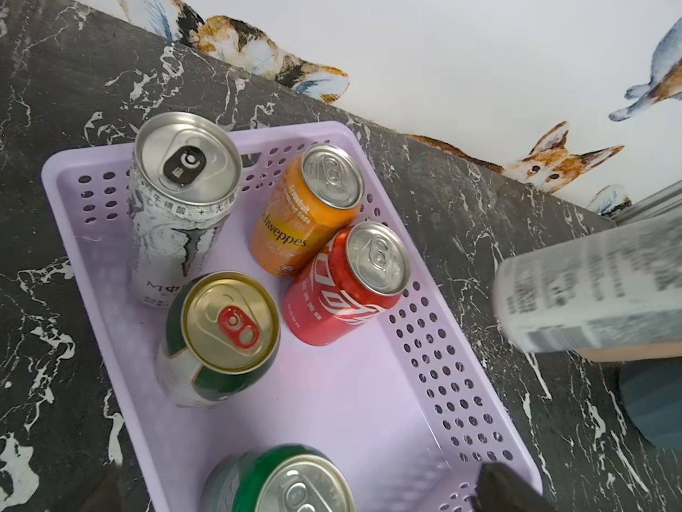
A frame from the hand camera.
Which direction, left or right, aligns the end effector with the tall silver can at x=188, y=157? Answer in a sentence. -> Measured against the claw, the tall silver can at x=188, y=157 lies left.
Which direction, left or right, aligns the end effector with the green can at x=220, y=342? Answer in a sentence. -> Measured against the claw, the green can at x=220, y=342 lies left.
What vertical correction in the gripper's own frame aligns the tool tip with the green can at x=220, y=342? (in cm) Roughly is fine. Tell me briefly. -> Move 3 cm down.
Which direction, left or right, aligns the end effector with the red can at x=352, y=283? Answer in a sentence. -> Measured against the claw, the red can at x=352, y=283 lies right.
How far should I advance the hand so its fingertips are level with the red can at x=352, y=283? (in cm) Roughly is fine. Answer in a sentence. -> Looking down the gripper's axis, the fingertips are behind the red can at x=352, y=283 by 16 cm.
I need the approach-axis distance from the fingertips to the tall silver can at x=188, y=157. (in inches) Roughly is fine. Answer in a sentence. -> Along the gripper's pointing direction, the tall silver can at x=188, y=157 lies ahead of the fingertips by 5 in.
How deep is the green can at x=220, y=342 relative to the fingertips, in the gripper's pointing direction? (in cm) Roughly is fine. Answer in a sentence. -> Along where the gripper points, the separation between its tips and the green can at x=220, y=342 is 10 cm.
